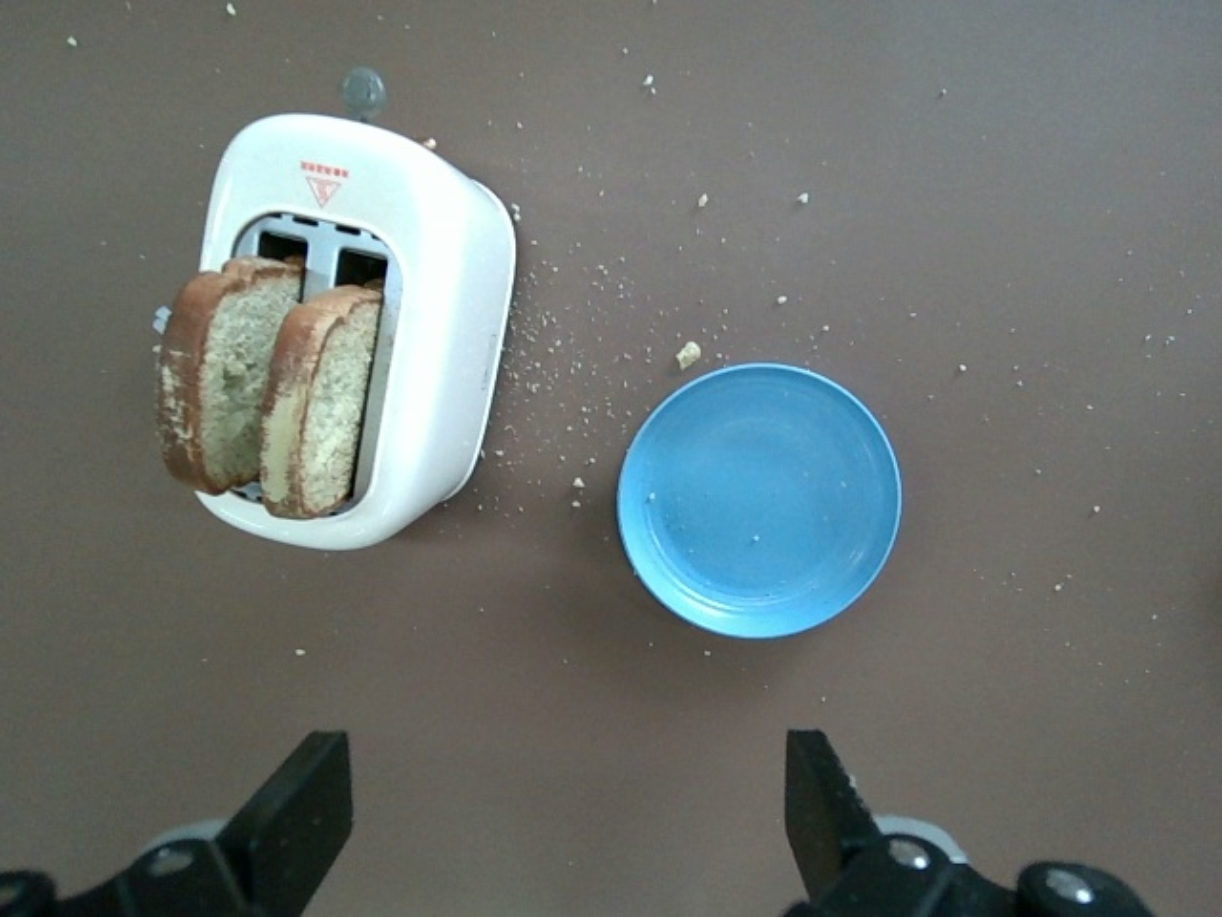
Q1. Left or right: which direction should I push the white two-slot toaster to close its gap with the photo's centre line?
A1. right

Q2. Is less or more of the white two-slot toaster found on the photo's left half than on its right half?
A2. more

